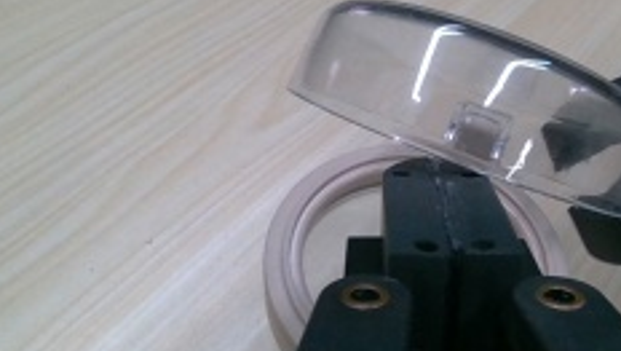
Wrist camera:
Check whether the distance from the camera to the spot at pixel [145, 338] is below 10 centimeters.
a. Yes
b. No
b.

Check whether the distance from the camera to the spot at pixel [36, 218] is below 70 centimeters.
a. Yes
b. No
a.

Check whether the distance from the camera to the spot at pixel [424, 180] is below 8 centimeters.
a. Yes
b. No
b.

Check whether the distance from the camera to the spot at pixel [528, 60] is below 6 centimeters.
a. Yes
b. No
b.

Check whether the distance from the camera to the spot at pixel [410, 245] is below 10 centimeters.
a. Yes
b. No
a.

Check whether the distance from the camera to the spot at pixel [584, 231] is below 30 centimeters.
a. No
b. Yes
b.

